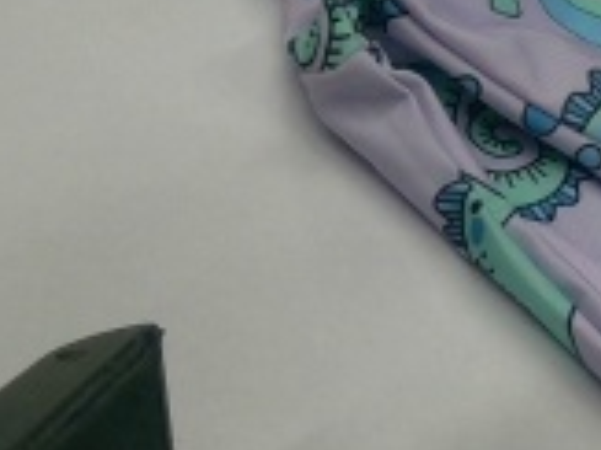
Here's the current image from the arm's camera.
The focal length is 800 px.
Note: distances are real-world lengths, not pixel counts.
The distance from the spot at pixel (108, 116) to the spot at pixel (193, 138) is 0.017 m.
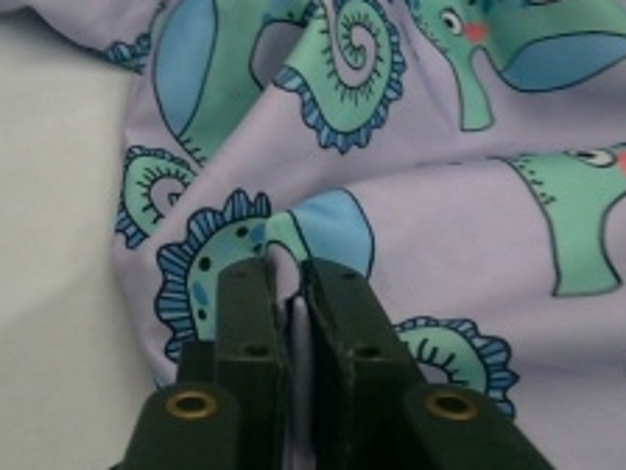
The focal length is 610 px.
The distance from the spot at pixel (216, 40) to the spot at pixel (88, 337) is 0.077 m.
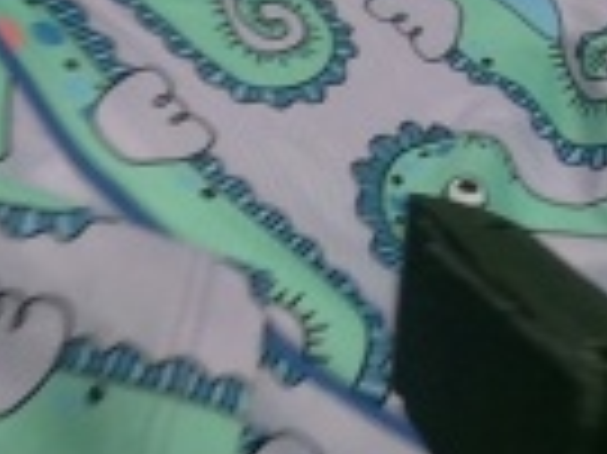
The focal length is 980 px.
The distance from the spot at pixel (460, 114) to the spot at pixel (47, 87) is 0.094 m.
